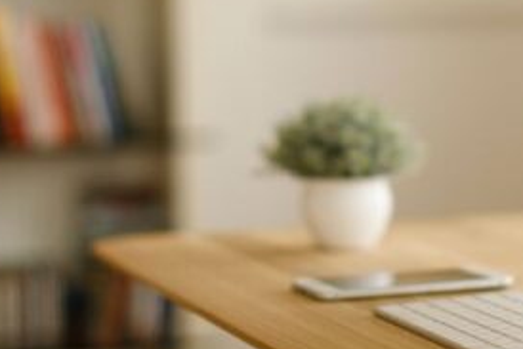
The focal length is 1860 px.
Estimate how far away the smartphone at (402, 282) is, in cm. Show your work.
Opposite edges: (294, 290), (509, 276)
Real size parallel to the image plane ≈ 19.3 cm
Apparent size = sqrt((509 - 294)^2 + (290 - 276)^2) = 215 px
Depth = focal length * real size / apparent size = 1860 * 19.3 / 215 = 167.0 cm
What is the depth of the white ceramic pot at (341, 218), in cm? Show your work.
Opposite edges: (300, 206), (394, 206)
Real size parallel to the image plane ≈ 9.7 cm
Apparent size = 394 - 300 = 94 px
Depth = focal length * real size / apparent size = 1860 * 9.7 / 94 = 191.9 cm
